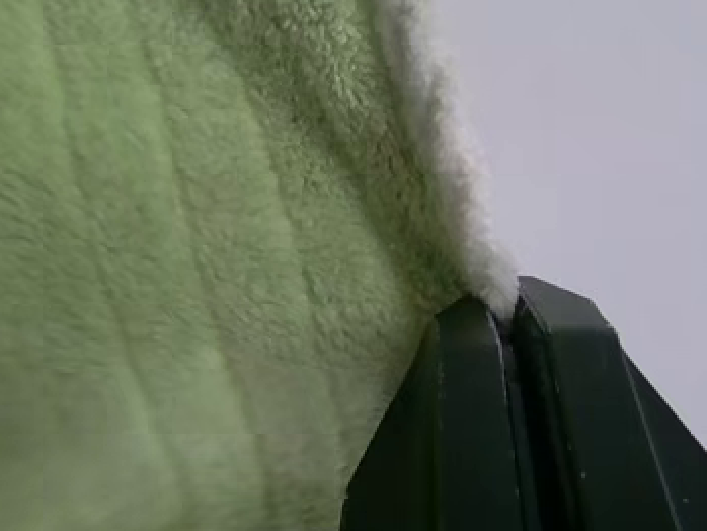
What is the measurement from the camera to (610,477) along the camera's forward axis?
6.2 cm

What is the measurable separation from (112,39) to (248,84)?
0.017m

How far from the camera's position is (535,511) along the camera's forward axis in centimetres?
6.6

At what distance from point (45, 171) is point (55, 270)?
0.013 m

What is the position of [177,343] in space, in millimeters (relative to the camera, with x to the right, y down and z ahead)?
(-23, 11, 110)

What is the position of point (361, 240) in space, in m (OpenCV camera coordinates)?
(0.001, -0.003, 0.101)

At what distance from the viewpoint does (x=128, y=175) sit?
0.344ft

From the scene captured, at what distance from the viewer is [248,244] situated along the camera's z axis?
105 mm

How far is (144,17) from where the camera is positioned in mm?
100

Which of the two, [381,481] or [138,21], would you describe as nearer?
[381,481]

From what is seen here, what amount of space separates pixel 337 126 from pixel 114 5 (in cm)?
3.1

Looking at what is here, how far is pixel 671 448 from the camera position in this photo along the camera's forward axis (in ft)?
0.224

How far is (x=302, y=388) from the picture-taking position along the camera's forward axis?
0.360 feet

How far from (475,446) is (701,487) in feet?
0.065

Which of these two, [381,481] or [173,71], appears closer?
[381,481]

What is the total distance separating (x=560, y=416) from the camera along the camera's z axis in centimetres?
6.7

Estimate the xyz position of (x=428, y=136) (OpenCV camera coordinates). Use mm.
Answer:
(8, -14, 88)

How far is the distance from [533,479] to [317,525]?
0.059m

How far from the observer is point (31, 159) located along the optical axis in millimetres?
105

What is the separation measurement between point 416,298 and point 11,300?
0.180 feet
